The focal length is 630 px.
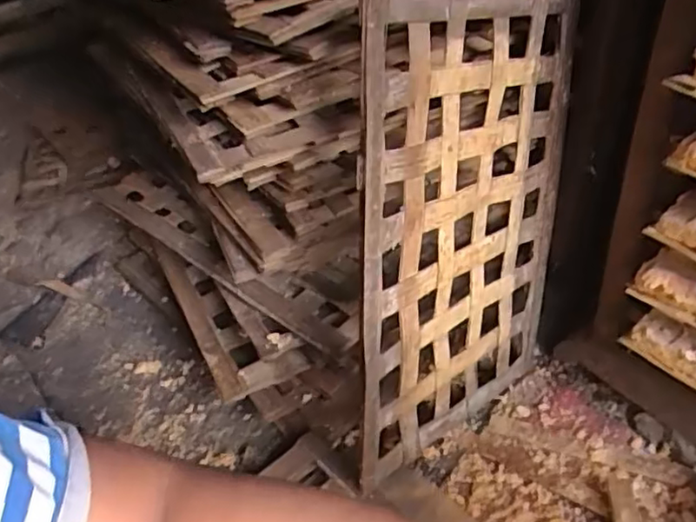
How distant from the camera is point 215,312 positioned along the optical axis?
0.952m

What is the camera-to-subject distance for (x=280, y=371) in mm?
833

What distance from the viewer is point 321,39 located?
0.603 metres

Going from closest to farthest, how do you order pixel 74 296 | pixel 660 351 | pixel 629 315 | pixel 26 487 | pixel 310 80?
1. pixel 26 487
2. pixel 310 80
3. pixel 660 351
4. pixel 629 315
5. pixel 74 296

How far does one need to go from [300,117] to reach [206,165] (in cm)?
11.2

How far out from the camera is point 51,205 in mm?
1412

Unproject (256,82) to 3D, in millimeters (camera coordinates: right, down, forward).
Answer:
(-87, -171, 605)

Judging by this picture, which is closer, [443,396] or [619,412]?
[443,396]

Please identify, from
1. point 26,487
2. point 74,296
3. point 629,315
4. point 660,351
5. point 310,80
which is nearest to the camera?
point 26,487

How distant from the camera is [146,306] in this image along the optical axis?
1098mm

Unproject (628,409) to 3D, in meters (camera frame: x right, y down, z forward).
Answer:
(0.385, 0.204, 0.873)

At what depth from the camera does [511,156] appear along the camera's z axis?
0.816 meters

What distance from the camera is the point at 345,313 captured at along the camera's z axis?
30.86 inches

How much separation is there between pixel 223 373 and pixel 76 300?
0.427 meters

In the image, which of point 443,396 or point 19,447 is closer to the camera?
point 19,447

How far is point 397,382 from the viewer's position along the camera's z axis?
71.0cm

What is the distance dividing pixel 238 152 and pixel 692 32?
0.488 metres

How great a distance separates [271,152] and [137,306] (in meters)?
0.588

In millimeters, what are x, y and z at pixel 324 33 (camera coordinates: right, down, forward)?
(-23, -218, 606)

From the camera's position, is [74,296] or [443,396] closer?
[443,396]

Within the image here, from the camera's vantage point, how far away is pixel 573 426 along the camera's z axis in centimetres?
84.2

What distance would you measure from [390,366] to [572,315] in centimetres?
53.3

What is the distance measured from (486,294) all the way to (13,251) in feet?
3.396
